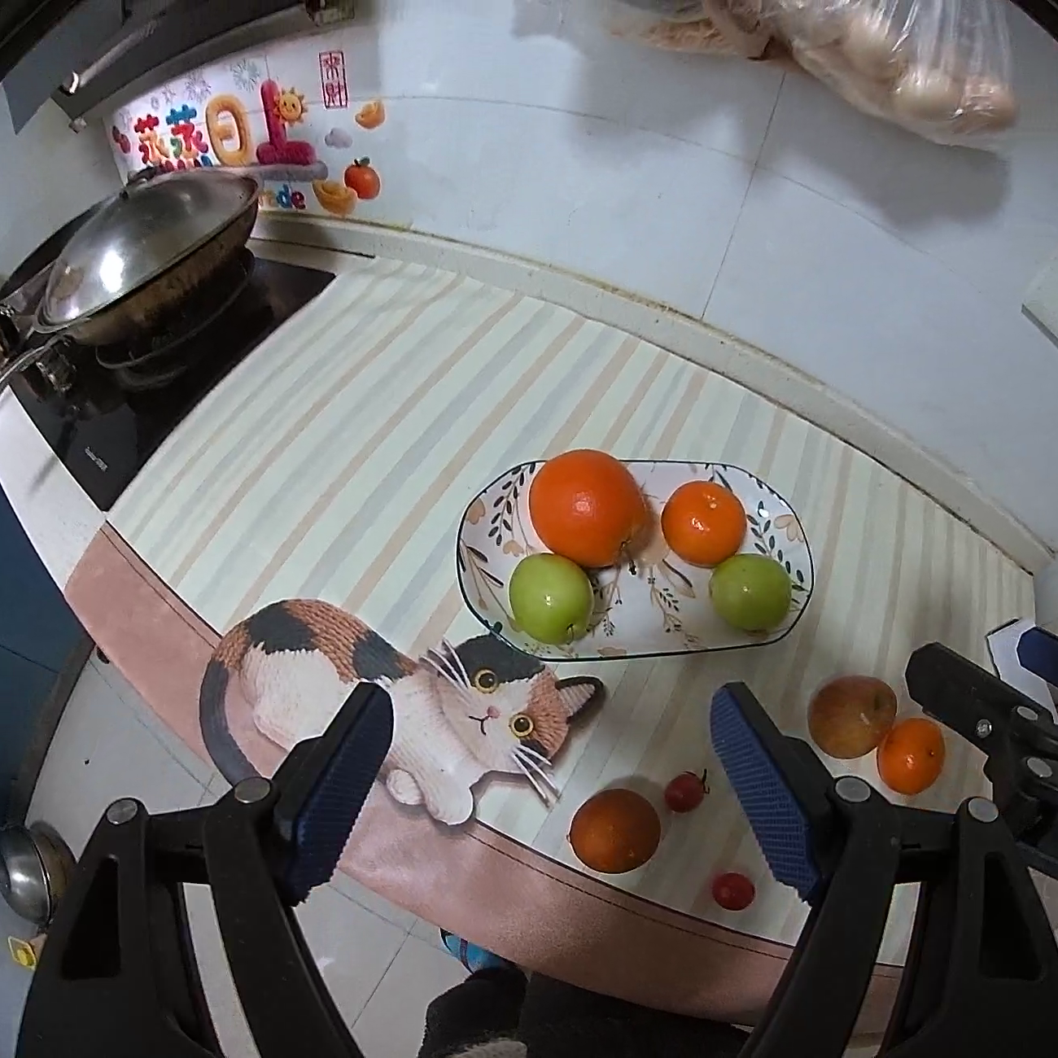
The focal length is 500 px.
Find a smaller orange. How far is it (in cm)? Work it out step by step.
Pixel: (701, 516)
Opposite edges: (669, 499), (739, 546)
Span in pixels = √((739 - 669)² + (546 - 499)²) = 84 px
True span ≈ 6.1 cm
Distance from the camera = focal length · true span / span in pixels = 500 · 6.1 / 84 = 36.3 cm
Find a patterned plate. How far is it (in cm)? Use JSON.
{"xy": [651, 608], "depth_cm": 35.8}
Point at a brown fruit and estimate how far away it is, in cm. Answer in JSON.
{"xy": [850, 714], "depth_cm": 28.7}
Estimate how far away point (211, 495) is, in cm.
37.8
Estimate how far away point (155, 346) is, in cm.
38.9
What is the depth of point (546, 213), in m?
0.43
